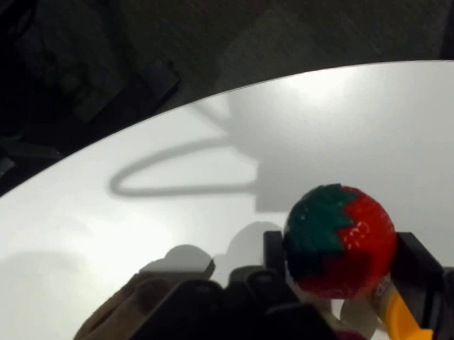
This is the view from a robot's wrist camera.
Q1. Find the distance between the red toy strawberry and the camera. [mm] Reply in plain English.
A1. Approximately 145 millimeters.

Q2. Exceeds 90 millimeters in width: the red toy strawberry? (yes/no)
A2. No

